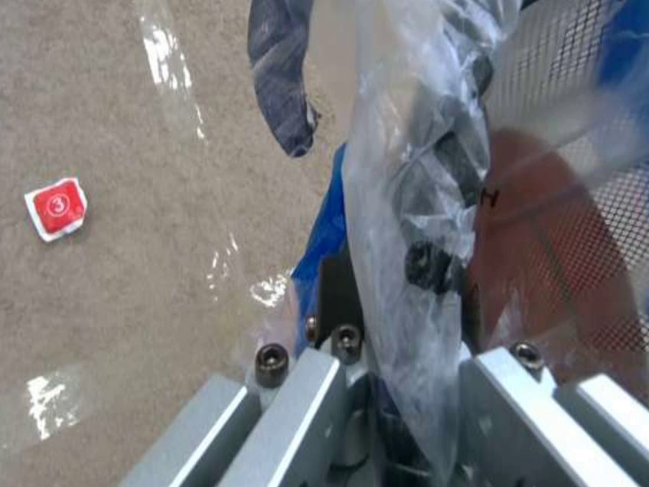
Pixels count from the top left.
- How far away does point [621, 342] sit from the point where this was shot, in inches? No need to be exact. Format: JSON
- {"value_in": 8}
- Point [218, 313] vs point [574, 159], which is nearer the lens? Format: JSON
- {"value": "point [574, 159]"}
- Nearer to camera: point [183, 4], or point [603, 317]? Format: JSON
- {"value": "point [603, 317]"}
